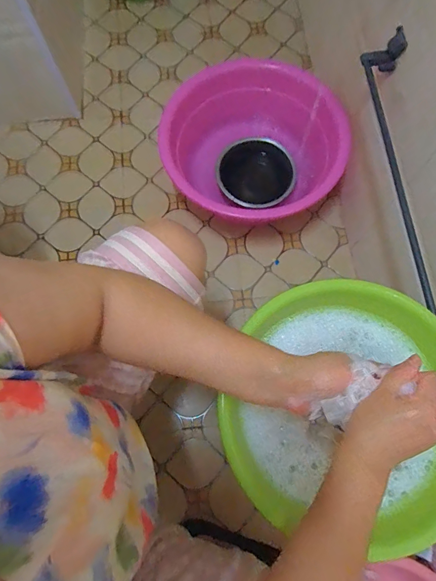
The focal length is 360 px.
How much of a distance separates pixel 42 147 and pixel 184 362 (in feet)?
3.041

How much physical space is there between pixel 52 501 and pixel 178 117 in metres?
0.870

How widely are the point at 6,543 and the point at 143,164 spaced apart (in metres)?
0.981

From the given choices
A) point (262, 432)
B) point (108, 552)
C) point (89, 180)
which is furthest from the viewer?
point (89, 180)

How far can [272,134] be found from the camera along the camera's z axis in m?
1.020

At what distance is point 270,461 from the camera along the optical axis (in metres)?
0.484

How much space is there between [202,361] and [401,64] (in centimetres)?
66.4

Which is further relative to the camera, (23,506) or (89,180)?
(89,180)

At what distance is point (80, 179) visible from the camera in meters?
1.008

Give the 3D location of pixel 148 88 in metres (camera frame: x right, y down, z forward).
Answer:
(-0.206, -0.602, 1.085)

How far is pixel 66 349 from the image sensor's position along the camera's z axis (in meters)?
0.341

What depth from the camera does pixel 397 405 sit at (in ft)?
1.149

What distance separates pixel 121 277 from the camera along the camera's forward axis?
38.4 centimetres

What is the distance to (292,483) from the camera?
476mm

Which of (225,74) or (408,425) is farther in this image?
(225,74)

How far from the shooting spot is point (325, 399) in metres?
0.390

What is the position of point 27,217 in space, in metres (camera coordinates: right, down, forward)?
(-0.519, -0.198, 0.980)

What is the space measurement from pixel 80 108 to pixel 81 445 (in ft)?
3.488

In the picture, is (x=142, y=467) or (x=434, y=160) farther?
(x=434, y=160)

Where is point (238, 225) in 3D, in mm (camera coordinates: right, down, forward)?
(55, -175, 965)

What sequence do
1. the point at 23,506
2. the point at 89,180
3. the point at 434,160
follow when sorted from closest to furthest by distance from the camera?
the point at 23,506, the point at 434,160, the point at 89,180

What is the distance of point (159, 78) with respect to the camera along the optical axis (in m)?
1.082

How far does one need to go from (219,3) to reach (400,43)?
0.761m
